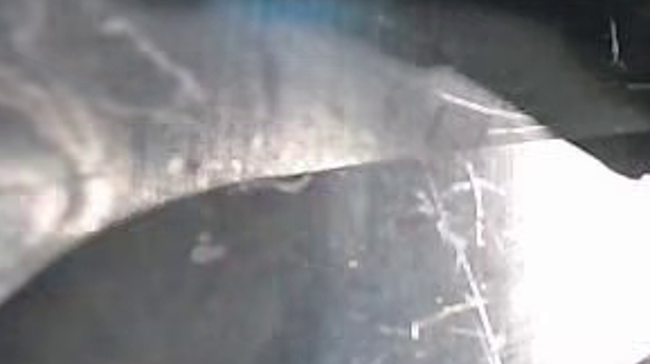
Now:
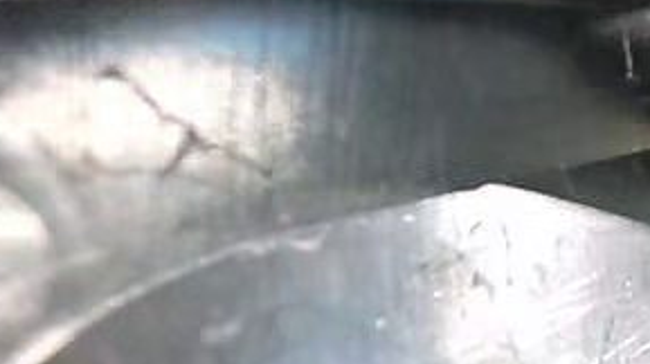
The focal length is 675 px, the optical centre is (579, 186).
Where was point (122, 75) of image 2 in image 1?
moved
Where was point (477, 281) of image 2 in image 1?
moved
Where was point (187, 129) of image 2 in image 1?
moved
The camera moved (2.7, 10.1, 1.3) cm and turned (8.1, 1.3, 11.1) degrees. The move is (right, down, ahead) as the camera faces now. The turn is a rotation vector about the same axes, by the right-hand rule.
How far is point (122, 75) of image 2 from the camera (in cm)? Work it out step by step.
Same point in image 1: it moved, so can't triangulate
Estimated depth ≈ 5.1 cm
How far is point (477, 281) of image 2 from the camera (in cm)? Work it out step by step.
Same point in image 1: it moved, so can't triangulate
Estimated depth ≈ 7.0 cm
